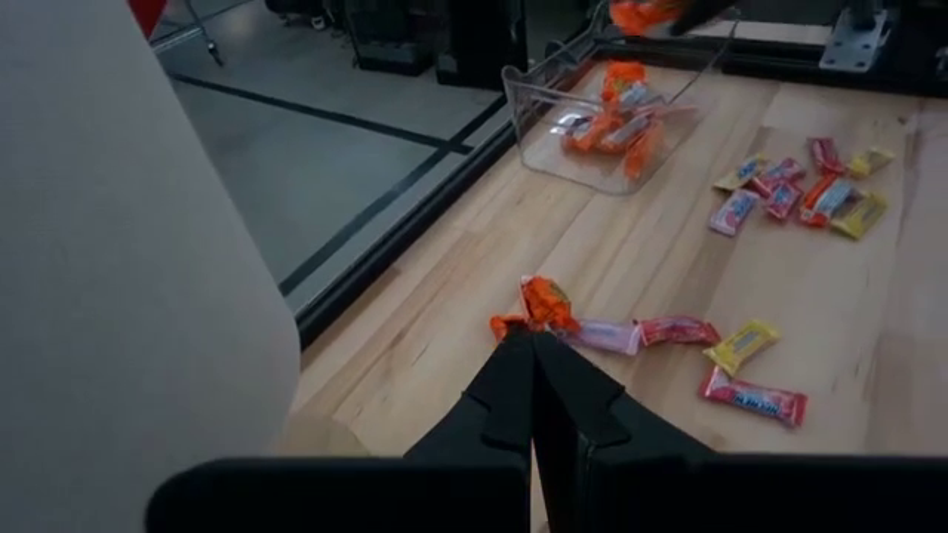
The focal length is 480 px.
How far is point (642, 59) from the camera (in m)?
0.690
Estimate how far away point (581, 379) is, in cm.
7.9
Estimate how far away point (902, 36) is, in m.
0.534
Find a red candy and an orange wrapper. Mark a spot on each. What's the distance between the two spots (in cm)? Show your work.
Red candy: at (778, 404), depth ≈ 31.3 cm
Orange wrapper: at (548, 305), depth ≈ 38.0 cm
Difference in the image plane ≈ 15.4 cm
Depth difference = 38.0 - 31.3 = 6.7 cm
Total distance = √(difference in the image plane² + depth difference²) = √(15.4² + 6.7²) = 16.8 cm
